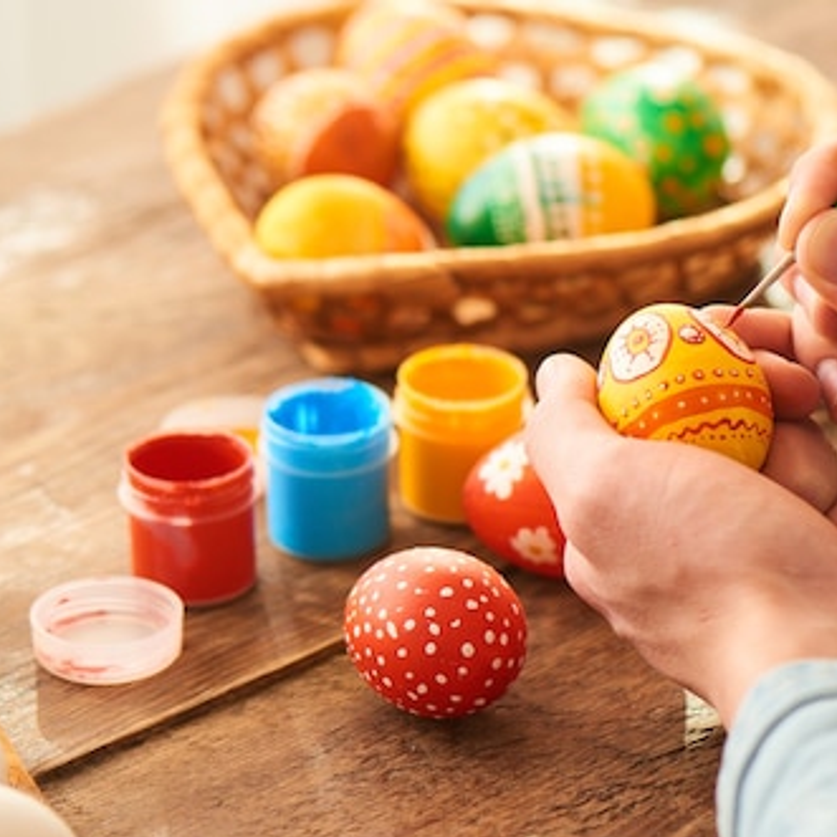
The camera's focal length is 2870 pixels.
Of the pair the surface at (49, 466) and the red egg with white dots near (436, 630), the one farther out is the surface at (49, 466).
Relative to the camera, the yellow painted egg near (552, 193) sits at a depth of 87.7 centimeters.
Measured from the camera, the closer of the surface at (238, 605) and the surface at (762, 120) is the surface at (238, 605).
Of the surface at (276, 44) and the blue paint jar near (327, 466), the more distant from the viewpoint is the surface at (276, 44).
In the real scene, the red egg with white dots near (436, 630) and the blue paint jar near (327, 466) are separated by 8.7 centimeters, point to point.
